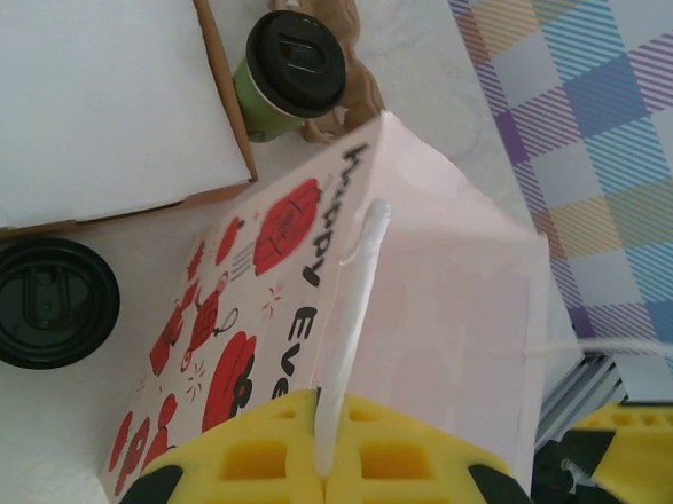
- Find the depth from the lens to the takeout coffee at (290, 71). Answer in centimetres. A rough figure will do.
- 34 centimetres.
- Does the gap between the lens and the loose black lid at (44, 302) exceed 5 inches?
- Yes.
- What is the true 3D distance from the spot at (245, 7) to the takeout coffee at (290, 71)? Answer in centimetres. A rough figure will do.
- 19 centimetres.
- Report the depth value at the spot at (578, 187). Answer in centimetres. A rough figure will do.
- 70 centimetres.
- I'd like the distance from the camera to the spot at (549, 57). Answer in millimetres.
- 668 millimetres.
